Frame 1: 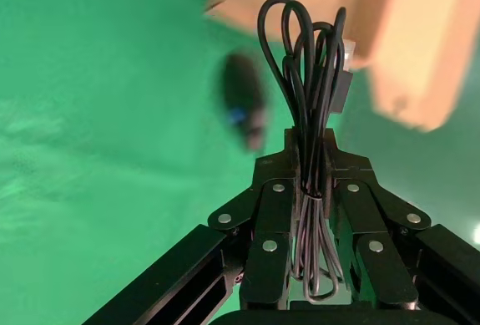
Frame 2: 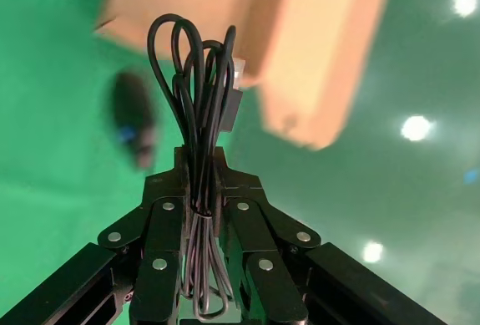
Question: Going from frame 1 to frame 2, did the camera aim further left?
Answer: No

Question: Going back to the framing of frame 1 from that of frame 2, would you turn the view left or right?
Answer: Left

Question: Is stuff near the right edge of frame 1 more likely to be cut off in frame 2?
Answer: No

